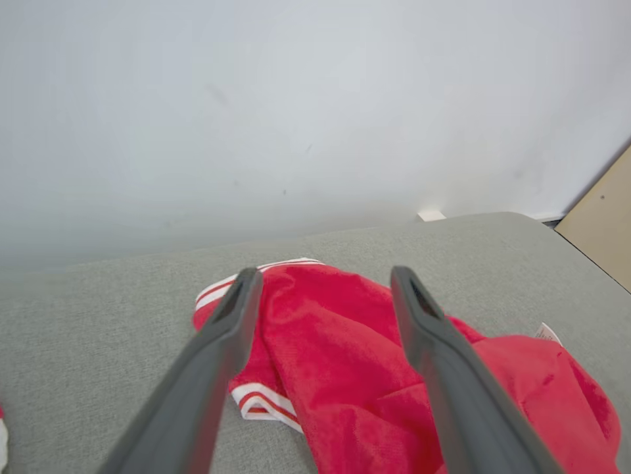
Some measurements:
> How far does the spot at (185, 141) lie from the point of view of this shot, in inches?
I'd say 18.7 in.
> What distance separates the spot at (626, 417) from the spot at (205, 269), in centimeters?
approx 46.3 cm
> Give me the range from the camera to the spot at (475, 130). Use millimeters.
The depth is 726 mm.
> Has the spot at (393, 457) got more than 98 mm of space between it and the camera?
Yes
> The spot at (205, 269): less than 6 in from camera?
No
